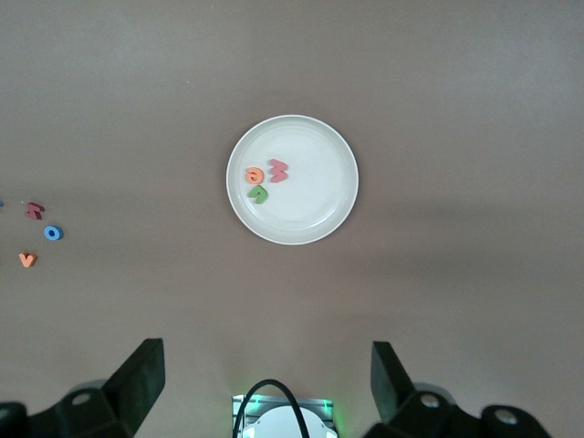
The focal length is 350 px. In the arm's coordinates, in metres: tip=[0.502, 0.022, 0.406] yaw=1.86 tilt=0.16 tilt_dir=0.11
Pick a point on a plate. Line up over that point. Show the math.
Plate: at (293, 175)
Spot straight below the gripper: (291, 188)
Error right in the image ≈ 0.003 m
Error up in the image ≈ 0.020 m
Image right, in the arm's axes = (cos(yaw), sin(yaw)) = (cos(1.86), sin(1.86)) = (-0.285, 0.958)
Image up, in the arm's axes = (-sin(yaw), cos(yaw)) = (-0.958, -0.285)
Move = error right · image right + error up · image up = 0.003 · (-0.285, 0.958) + 0.020 · (-0.958, -0.285) = (-0.020, -0.003) m
New position = tip + move = (0.502, 0.022) + (-0.020, -0.003) = (0.482, 0.019) m
Distance to move = √((-0.020)² + (-0.003)²) = 0.02022 m
Already lined up (within 0.02 m)? 0.02022 ≥ 0.02, so no
